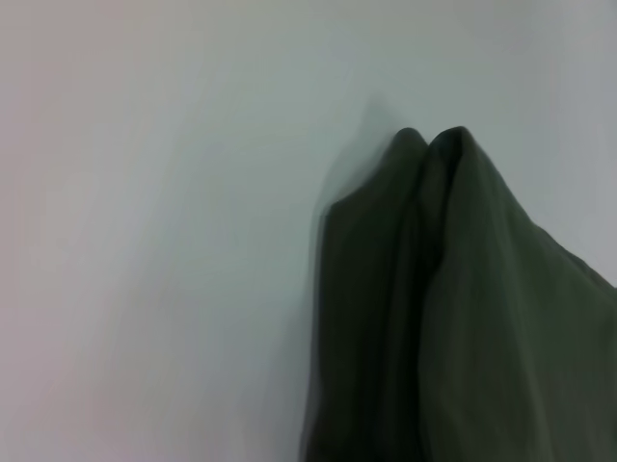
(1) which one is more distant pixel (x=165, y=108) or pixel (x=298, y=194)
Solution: The farther one is pixel (x=298, y=194).
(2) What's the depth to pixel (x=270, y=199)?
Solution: 222 millimetres from the camera.
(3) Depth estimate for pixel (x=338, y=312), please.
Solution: Estimated at 220 millimetres.
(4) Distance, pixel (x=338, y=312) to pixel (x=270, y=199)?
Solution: Approximately 50 millimetres.
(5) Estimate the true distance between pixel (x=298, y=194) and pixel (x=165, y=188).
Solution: About 61 millimetres, straight-line.
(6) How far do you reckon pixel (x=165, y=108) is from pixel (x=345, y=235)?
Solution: Close to 86 millimetres.
